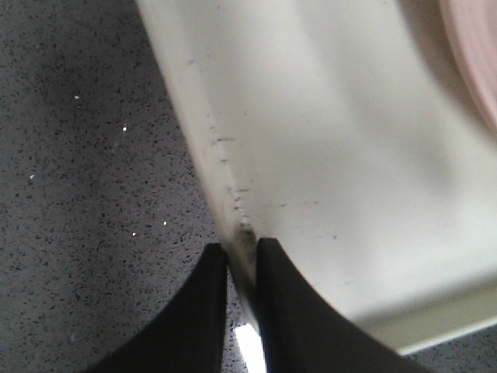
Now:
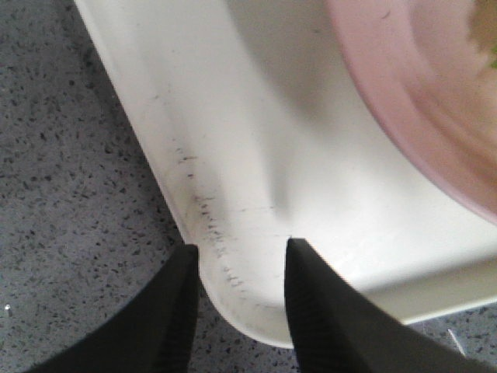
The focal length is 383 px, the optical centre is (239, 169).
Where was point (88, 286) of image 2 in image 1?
[14, 337]
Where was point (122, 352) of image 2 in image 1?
on the gripper
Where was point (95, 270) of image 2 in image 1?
[21, 324]
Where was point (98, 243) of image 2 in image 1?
[24, 303]
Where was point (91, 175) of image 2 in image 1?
[23, 255]
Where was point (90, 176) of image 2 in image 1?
[22, 256]
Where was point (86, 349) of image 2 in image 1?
on the gripper
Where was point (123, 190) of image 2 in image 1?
[46, 264]
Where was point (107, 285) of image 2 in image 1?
[29, 335]
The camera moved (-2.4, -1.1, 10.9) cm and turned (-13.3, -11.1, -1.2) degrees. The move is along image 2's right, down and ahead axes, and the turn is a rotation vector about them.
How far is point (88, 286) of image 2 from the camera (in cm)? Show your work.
Match in image 1: (14, 337)
Lens distortion: small
Without the rotation = (14, 337) rotated by (13.3, 11.1, 1.2) degrees = (113, 226)
Parallax in y = 226 − 286 = -60 px
Pixels from centre = 226 − 169 = 57 px
Depth = (focal length × move down − pixels from centre × move ahead) / parallax = (383 × (-1.1) − 57 × 10.9) / (-60) = (-421.3 − 621.3) / (-60) = -1042.6 / (-60) = 17.4 cm
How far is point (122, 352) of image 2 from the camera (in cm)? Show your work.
Match in image 1: it moves with the camera, so can't triangulate
Depth ≈ 6.2 cm
